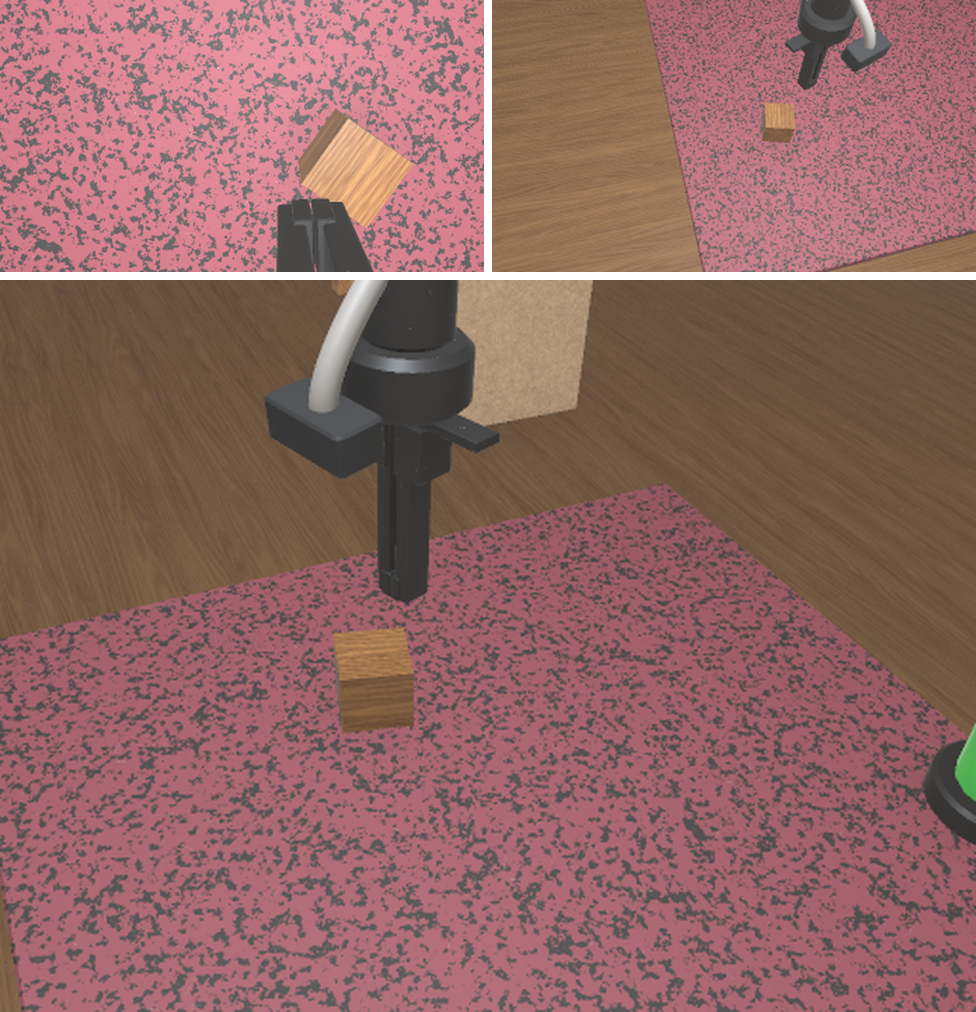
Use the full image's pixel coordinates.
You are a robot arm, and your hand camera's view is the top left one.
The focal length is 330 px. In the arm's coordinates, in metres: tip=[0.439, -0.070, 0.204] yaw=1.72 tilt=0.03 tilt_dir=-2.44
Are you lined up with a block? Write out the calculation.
Block: at (352, 167)
Going straight down, the gripper lands at: (297, 146)
Offset right in the picture ~ 0.032 m
Offset up in the picture ~ -0.002 m
Picture right, in the arm's axes = (cos(yaw), sin(yaw)) = (cos(1.72), sin(1.72)) = (-0.149, 0.989)
Picture up, in the arm's axes = (-sin(yaw), cos(yaw)) = (-0.989, -0.149)
Move = offset right * picture right + offset up * picture up = 0.032 * (-0.149, 0.989) + (-0.002) * (-0.989, -0.149) = (-0.003, 0.032) m
New position = tip + move = (0.439, -0.070) + (-0.003, 0.032) = (0.436, -0.038) m
Length of the move = sqrt((-0.003)**2 + 0.032**2) = 0.032 m
Lined up (within 0.02 m)? 0.032 >= 0.02, so no
